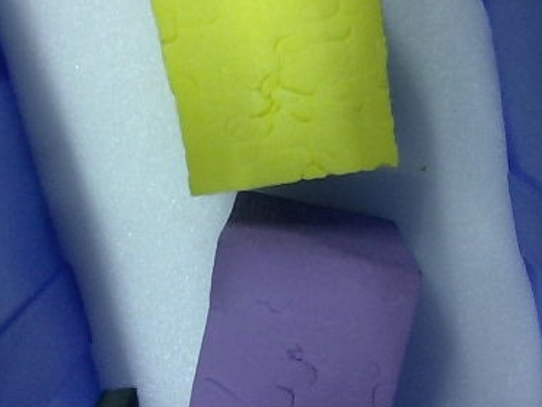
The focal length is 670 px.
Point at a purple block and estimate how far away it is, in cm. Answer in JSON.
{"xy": [305, 340], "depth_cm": 19.7}
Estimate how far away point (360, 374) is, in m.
0.198
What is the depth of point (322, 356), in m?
0.197
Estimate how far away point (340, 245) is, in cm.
20.3
